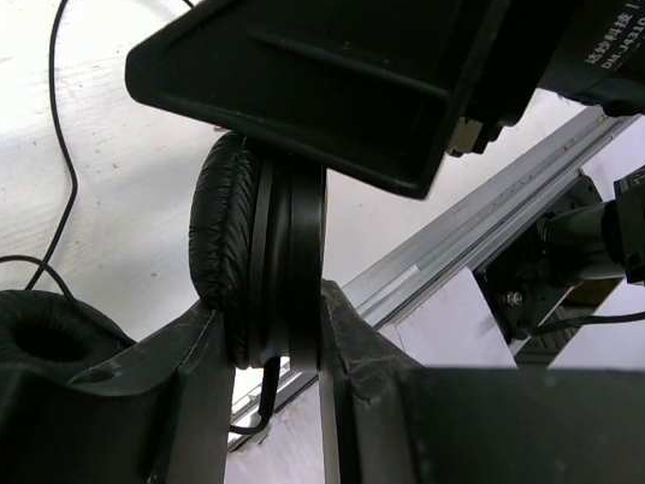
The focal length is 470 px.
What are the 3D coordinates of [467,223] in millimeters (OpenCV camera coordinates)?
(120, -16, 399)

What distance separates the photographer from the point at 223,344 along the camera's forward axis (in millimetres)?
115

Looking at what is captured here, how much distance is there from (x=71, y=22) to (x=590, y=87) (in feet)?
0.886

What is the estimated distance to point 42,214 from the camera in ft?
0.782

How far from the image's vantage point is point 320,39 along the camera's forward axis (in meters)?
0.108

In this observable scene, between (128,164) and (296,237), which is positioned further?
(128,164)

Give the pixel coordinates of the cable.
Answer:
(57, 125)

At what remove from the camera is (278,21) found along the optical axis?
0.108 m

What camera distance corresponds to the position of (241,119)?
119 millimetres

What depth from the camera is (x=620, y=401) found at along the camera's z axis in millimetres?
33

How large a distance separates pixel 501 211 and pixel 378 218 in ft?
0.449

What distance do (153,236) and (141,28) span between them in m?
0.133

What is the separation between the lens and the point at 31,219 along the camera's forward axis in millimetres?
235

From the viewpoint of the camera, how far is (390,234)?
355 millimetres

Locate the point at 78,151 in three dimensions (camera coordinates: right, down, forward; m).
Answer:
(-0.135, -0.050, 0.253)

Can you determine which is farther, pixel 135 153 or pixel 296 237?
pixel 135 153

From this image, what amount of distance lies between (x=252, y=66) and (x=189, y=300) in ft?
0.606

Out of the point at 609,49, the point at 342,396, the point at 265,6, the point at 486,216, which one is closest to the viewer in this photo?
the point at 342,396

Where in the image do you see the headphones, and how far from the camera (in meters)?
[264, 245], 0.111 meters
